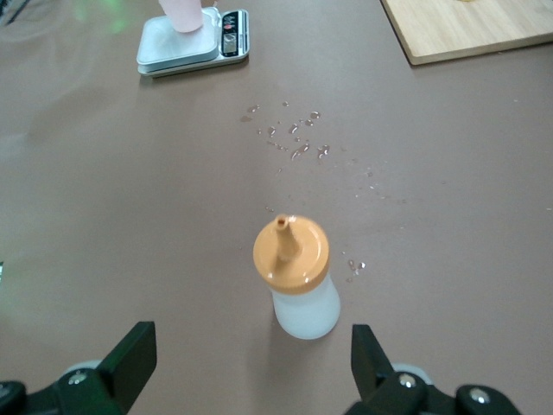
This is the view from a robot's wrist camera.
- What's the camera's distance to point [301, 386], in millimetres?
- about 328 millimetres
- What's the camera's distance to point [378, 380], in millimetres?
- about 112 millimetres
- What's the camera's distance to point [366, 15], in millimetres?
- about 612 millimetres
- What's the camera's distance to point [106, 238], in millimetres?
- about 449 millimetres
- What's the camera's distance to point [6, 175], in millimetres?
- about 537 millimetres
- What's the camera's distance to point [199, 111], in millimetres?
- about 547 millimetres
